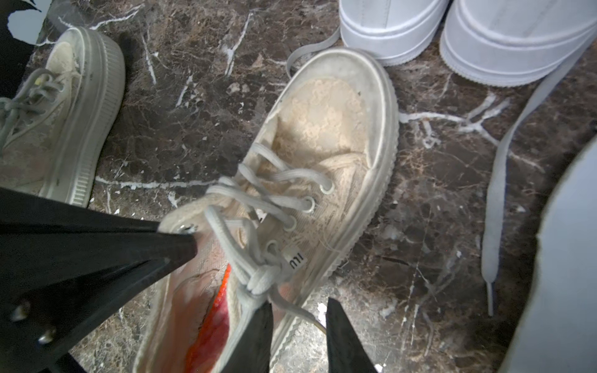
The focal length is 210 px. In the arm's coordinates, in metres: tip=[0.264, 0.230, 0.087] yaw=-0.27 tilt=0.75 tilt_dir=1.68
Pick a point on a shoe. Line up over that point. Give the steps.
Shoe: at (57, 121)
Spot straight below the gripper: (311, 297)
Offset right in the picture ~ -0.294 m
Offset up in the picture ~ 0.151 m
Picture right, in the arm's axes = (cos(yaw), sin(yaw)) = (cos(-0.27), sin(-0.27)) = (0.964, -0.267)
Picture up, in the arm's axes = (-sin(yaw), cos(yaw)) = (0.267, 0.964)
Move = offset right * picture right + offset up * picture up = -0.294 * (0.964, -0.267) + 0.151 * (0.267, 0.964) = (-0.243, 0.224) m
New position = tip + move = (0.264, 0.230) + (-0.243, 0.224) = (0.021, 0.454) m
Length of the move = sqrt((-0.243)**2 + 0.224**2) = 0.330 m
Lined up already (within 0.02 m)? 0.330 >= 0.02, so no
